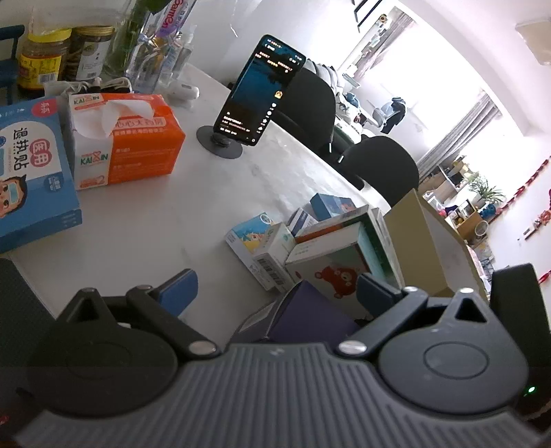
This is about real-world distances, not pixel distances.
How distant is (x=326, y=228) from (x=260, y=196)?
0.517 feet

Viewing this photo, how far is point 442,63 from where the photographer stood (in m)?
3.295

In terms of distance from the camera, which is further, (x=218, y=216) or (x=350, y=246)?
(x=218, y=216)

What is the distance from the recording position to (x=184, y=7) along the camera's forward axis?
25.9 centimetres

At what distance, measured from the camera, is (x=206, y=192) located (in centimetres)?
32.3

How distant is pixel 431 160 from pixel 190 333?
5.163 m

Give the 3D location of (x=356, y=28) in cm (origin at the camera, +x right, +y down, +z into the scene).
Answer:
(87.0, -205.4, 219.1)

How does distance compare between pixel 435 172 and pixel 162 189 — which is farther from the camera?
pixel 435 172

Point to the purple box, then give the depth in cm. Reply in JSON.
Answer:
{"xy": [303, 317], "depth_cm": 17.4}

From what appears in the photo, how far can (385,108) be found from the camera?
3944 millimetres

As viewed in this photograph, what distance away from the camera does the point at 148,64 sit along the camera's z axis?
1.051ft

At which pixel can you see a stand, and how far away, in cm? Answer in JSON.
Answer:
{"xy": [220, 148], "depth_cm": 40.4}

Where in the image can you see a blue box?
[31,172]

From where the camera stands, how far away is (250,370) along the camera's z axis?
4.9 centimetres

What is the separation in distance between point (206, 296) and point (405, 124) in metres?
4.941

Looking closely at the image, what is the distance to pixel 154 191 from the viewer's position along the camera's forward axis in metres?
0.274

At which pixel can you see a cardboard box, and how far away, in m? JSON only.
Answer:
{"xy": [424, 248], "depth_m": 0.383}

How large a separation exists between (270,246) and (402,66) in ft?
15.942

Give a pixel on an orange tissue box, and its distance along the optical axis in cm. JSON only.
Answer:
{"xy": [138, 145], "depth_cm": 22.5}

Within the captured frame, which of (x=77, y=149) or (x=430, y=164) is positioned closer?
(x=77, y=149)

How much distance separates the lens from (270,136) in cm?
53.9

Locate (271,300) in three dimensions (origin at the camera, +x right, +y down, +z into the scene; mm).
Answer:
(-7, 95, 272)
